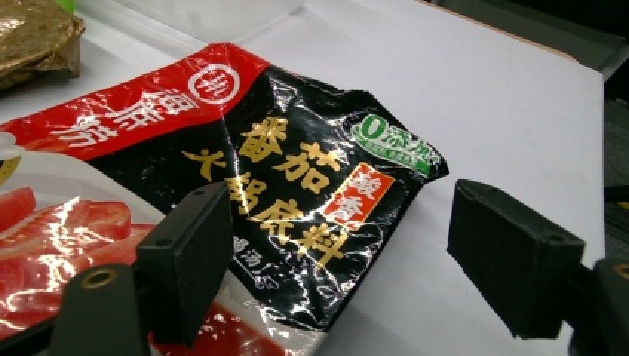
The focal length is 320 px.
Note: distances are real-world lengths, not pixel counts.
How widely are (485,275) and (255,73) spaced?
140 mm

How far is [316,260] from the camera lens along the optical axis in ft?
0.361

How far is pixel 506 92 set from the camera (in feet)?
0.859

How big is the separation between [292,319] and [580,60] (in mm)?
1789

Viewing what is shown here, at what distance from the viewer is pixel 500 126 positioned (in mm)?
227

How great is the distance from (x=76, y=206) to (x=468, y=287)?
0.153 m

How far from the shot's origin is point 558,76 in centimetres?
29.5

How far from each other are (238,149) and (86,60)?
0.148m

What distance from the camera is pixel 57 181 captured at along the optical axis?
10.4 centimetres

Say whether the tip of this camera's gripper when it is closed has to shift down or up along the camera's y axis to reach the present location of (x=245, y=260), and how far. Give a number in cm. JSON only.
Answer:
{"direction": "down", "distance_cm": 2.1}

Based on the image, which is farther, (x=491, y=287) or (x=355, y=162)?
(x=355, y=162)

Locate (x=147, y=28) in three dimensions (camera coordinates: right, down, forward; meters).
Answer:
(-0.127, -0.114, 0.245)

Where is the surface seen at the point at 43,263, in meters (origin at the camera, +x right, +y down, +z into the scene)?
(-0.074, 0.023, 0.087)

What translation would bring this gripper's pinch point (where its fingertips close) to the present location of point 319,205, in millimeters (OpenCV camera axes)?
(-7, 4, 12)

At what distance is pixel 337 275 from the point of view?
4.23 inches

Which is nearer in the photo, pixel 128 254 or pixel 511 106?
pixel 128 254

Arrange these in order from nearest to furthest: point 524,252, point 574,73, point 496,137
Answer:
point 524,252 → point 496,137 → point 574,73

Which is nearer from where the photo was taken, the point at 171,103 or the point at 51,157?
the point at 51,157

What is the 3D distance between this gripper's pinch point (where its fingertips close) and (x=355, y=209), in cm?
1.4

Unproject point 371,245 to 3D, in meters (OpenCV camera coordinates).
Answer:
(0.021, 0.024, 0.115)

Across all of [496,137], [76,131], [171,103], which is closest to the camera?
[76,131]

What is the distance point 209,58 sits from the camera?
17.5 centimetres

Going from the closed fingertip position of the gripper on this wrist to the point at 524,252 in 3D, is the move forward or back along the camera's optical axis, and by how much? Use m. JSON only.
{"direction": "back", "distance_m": 0.044}

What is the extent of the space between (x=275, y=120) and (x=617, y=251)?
1332 mm

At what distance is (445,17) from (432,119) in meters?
0.200

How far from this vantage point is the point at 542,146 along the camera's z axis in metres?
0.219

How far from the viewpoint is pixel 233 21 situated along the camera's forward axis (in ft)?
0.832
